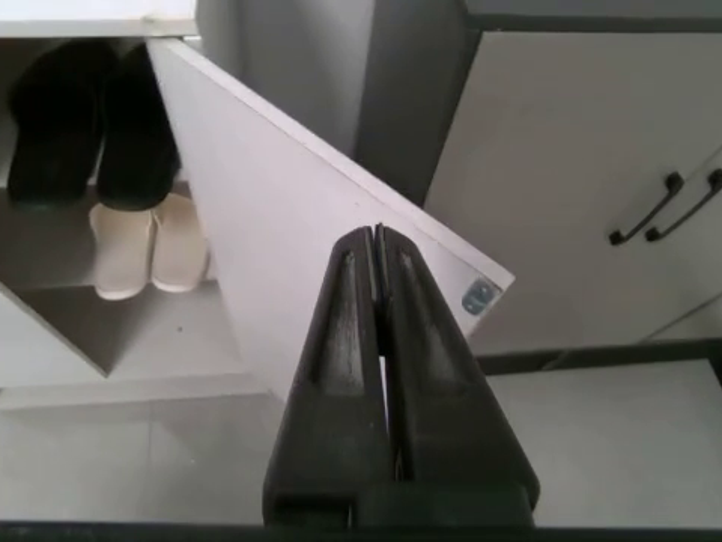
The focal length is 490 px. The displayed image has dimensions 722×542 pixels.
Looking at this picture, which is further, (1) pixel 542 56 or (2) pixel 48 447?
(2) pixel 48 447

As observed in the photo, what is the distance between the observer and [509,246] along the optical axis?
0.614 meters

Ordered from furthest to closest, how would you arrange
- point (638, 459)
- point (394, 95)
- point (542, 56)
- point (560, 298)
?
point (638, 459), point (560, 298), point (394, 95), point (542, 56)

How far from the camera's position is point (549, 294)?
0.763m

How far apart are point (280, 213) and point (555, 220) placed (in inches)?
13.98

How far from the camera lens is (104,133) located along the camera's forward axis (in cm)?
55.0

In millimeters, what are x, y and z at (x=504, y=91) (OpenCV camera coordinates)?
(113, -143, 396)

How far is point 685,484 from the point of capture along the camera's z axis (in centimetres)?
108.7

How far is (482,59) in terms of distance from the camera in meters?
0.366

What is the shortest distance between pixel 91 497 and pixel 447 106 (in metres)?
0.998

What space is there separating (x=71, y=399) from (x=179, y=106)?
871 mm

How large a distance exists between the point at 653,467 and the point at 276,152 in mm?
1156

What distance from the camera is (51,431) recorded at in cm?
98.6

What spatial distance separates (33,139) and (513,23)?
1.635ft

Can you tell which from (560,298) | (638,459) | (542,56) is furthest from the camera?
(638,459)

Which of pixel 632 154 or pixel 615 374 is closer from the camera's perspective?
pixel 632 154

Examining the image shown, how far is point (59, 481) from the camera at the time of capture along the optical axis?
0.953 m

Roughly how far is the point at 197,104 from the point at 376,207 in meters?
0.160

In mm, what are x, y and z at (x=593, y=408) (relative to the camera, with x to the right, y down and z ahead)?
(519, 309, 1131)

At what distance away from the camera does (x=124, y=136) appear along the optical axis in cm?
54.2

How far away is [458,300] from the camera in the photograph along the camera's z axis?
26.7 cm

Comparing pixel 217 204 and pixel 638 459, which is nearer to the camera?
pixel 217 204

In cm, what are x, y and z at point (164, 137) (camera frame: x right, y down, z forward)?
(-22.1, -15.0, 54.5)
